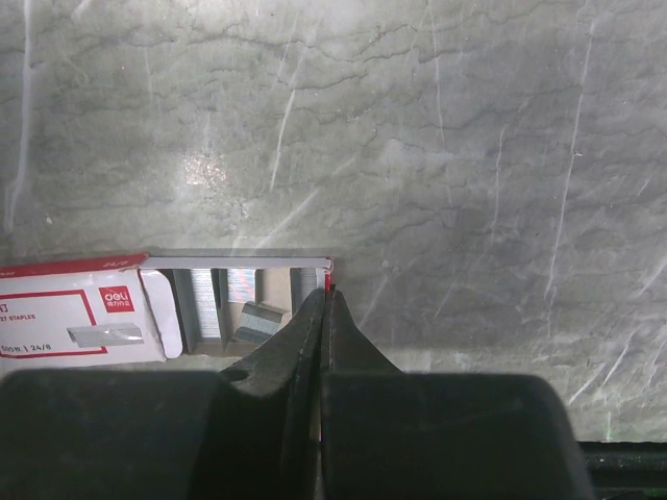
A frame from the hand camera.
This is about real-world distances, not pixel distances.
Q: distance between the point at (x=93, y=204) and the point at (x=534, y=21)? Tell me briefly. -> 0.147 m
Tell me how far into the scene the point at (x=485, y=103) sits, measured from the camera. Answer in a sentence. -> It's 0.122 m away.
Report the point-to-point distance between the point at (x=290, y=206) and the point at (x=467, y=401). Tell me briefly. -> approx 0.111 m
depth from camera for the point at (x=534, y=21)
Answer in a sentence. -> That's 0.112 m.
